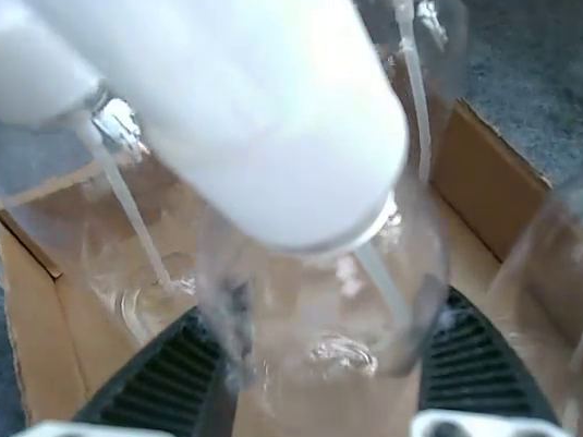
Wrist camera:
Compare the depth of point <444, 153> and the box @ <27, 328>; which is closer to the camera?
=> box @ <27, 328>
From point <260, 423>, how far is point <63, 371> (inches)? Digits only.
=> 2.5
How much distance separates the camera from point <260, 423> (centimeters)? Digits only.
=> 16.0
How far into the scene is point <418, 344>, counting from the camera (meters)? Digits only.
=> 0.101
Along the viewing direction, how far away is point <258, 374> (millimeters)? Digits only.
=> 103
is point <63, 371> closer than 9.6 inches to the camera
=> Yep.
